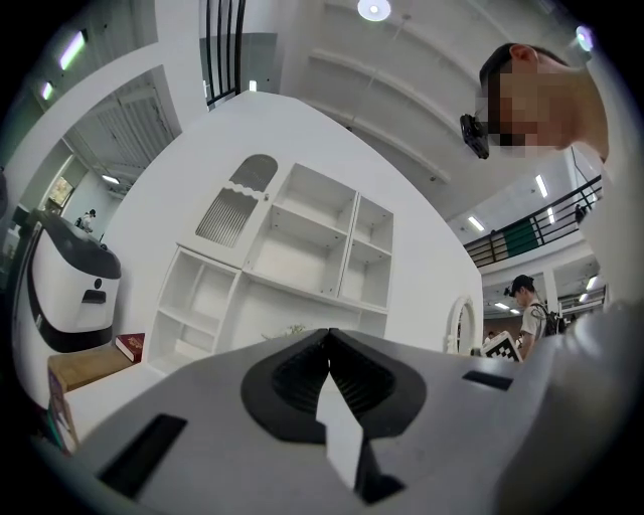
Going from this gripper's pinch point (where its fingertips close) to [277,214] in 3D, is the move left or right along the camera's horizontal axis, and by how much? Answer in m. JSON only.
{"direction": "left", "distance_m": 0.242}

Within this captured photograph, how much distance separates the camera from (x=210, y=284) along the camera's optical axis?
70.2cm

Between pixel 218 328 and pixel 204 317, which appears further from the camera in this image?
pixel 204 317

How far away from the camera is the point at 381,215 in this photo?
37.64 inches

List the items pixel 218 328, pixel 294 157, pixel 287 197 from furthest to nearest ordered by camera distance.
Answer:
pixel 294 157
pixel 287 197
pixel 218 328

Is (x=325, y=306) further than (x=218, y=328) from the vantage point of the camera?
Yes

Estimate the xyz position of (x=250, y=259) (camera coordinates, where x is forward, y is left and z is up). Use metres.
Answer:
(0.598, 0.316, -0.013)

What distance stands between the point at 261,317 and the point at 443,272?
158.6 centimetres

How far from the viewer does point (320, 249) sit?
36.10 inches

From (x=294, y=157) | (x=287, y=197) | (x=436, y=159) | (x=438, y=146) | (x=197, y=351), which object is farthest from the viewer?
(x=436, y=159)

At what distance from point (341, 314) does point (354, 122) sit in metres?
5.053

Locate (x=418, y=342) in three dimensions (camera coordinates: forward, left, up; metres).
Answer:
(0.947, -0.697, -0.654)

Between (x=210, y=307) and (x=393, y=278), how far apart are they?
1.164 m

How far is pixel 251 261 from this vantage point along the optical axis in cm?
63.0

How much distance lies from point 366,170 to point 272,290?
133.9 cm

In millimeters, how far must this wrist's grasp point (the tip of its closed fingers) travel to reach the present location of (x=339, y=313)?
814

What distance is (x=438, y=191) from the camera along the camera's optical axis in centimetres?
445.7

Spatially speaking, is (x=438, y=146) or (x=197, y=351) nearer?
(x=197, y=351)

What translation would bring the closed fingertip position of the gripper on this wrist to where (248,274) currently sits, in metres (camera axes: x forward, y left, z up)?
(0.441, 0.309, -0.018)

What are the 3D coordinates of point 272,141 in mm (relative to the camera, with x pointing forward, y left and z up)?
(1106, 467, 1008)

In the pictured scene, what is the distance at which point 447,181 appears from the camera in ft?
13.514

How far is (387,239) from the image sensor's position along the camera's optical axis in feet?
2.885

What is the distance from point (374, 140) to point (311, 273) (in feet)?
16.287

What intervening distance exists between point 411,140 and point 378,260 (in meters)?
5.045

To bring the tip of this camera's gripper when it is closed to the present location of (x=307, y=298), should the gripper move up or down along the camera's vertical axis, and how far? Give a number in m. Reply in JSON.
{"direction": "down", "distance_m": 0.187}

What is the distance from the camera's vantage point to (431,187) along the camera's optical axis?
14.604 ft

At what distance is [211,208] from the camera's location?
52.5 centimetres
